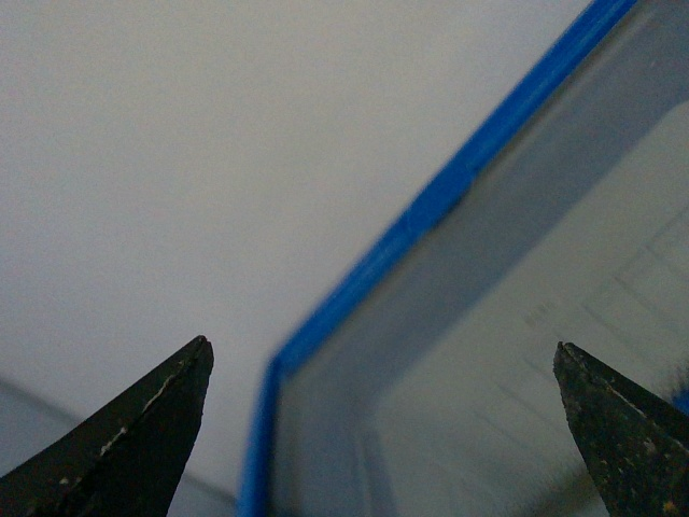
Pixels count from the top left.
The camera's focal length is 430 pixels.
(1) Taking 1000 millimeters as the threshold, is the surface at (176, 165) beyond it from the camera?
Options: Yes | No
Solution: No
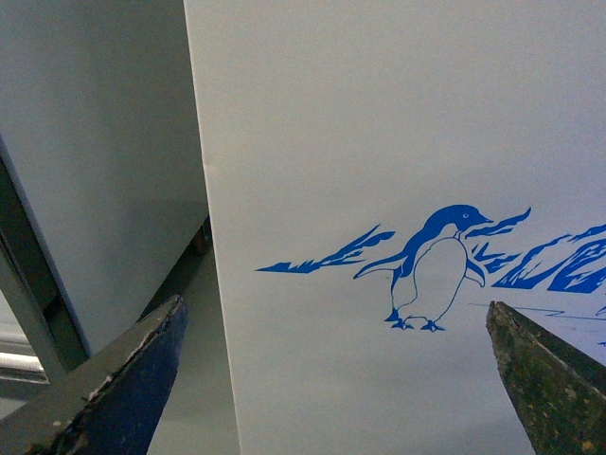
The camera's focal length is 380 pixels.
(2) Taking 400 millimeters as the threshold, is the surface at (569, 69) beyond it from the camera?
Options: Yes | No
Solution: No
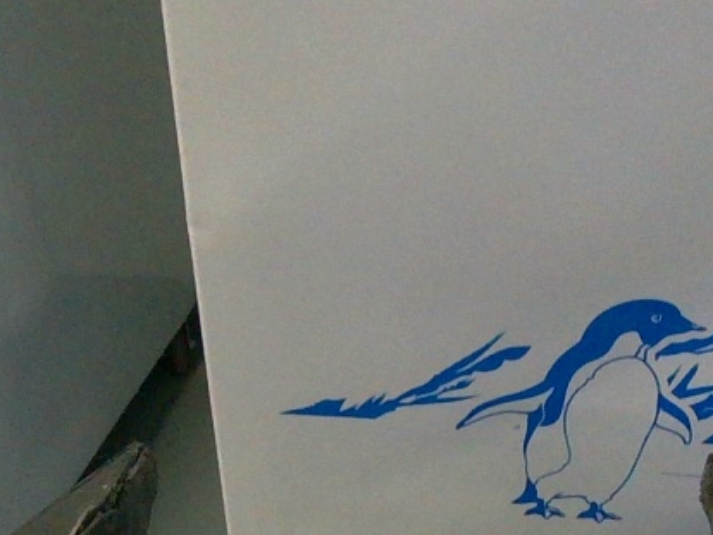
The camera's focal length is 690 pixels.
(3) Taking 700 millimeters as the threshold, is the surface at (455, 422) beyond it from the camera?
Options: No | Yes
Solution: No
